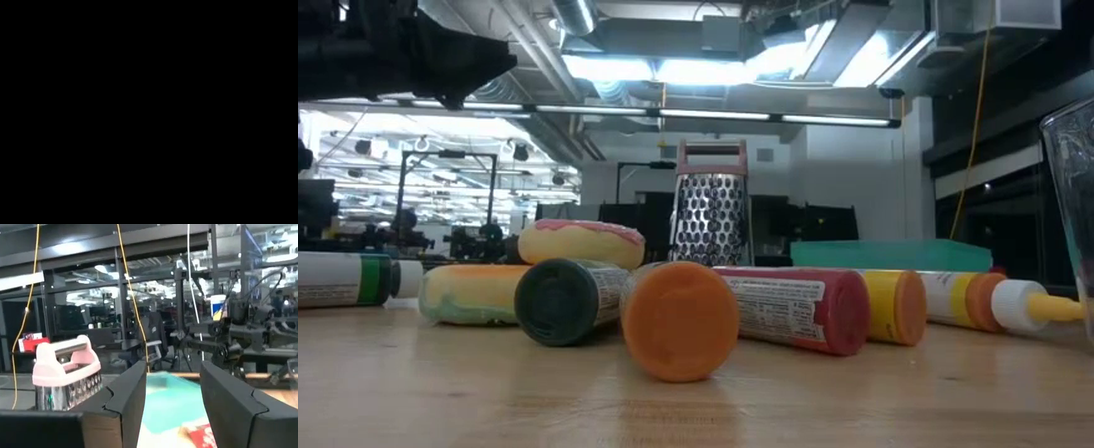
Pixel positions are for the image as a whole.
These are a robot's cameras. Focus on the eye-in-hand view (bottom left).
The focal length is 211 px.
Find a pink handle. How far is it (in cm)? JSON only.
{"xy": [67, 373], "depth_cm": 35.9}
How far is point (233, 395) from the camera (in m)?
0.07
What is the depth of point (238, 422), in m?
0.07
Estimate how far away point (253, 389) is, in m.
0.07
